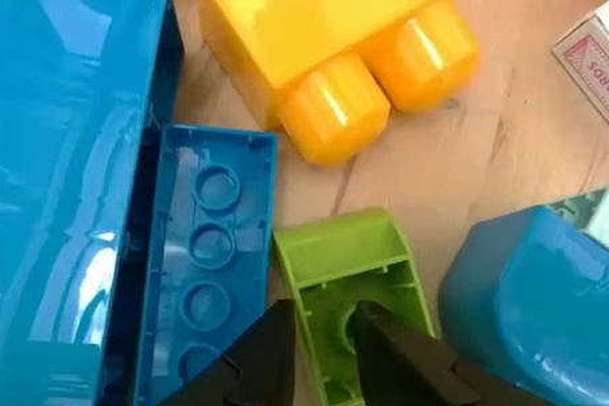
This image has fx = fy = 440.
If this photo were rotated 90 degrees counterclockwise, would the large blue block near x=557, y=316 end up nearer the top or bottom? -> top
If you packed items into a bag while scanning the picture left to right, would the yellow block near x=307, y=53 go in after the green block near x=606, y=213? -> no
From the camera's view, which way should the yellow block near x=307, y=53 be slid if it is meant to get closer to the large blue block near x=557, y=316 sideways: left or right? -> right
